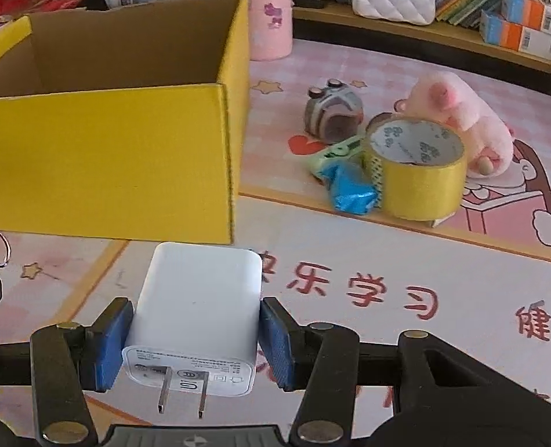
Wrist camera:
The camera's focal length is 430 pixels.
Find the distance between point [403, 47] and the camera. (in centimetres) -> 59.8 centimetres
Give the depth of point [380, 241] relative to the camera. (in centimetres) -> 30.0 centimetres
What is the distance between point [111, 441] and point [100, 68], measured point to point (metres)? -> 0.436 metres
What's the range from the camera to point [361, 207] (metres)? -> 0.310 metres
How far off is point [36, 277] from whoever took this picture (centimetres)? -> 25.9 centimetres
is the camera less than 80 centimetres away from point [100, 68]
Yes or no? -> Yes
